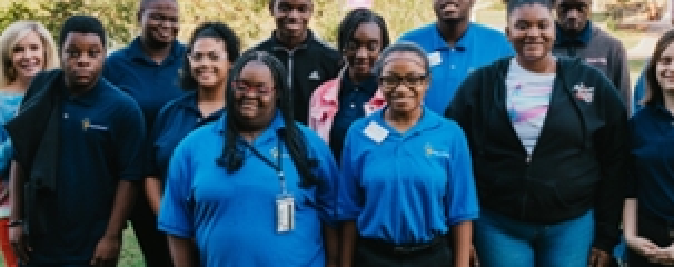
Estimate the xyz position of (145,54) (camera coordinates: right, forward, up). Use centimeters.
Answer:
(-97, 474, 41)

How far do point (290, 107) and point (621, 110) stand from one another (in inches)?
52.9

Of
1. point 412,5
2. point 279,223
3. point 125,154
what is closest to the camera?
point 279,223

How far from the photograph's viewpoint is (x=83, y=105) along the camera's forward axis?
397 cm

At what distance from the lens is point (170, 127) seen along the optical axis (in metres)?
4.02

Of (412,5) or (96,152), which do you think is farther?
(412,5)

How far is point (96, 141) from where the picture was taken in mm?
3941

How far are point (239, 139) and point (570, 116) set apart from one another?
130 centimetres

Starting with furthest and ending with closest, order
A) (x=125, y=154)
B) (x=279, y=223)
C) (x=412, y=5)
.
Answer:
(x=412, y=5), (x=125, y=154), (x=279, y=223)

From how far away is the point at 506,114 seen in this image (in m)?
3.62

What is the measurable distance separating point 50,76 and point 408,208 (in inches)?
66.3

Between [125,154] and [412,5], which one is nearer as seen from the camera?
[125,154]

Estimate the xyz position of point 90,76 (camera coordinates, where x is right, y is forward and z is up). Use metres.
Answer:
(-1.05, 3.98, 0.24)

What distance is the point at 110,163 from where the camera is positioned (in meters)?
4.01

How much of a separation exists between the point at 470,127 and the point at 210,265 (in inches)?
46.1

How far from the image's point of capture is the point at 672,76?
137 inches

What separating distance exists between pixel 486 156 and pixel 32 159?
1.89 metres

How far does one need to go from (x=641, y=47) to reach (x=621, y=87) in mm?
45537

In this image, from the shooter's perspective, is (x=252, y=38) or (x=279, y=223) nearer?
(x=279, y=223)

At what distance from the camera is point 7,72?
4.43 metres

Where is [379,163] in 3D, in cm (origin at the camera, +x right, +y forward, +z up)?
(16, 344, -11)

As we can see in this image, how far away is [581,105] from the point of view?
359 centimetres

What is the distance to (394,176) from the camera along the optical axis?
341 cm
